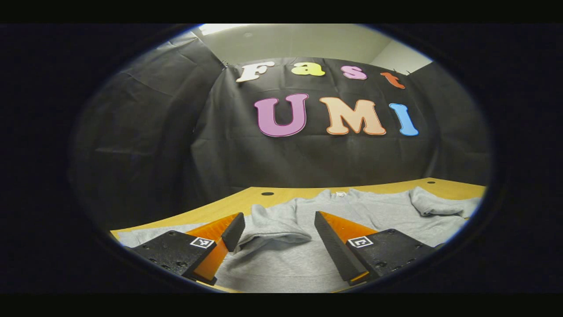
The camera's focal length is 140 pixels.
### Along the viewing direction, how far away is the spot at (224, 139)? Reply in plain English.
The camera is 803 millimetres from the spot at (224, 139).

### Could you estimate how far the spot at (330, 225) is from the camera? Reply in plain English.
About 106 millimetres.

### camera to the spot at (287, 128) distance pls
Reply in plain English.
Roughly 780 millimetres.

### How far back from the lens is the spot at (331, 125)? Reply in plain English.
It's about 734 millimetres away.

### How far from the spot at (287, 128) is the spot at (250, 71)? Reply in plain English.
Best guess: 618 millimetres.

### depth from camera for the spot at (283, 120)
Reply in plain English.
The spot at (283, 120) sits about 789 millimetres away.

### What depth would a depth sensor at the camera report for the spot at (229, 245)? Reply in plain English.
About 92 millimetres from the camera.

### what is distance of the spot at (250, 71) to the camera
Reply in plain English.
Approximately 833 millimetres.

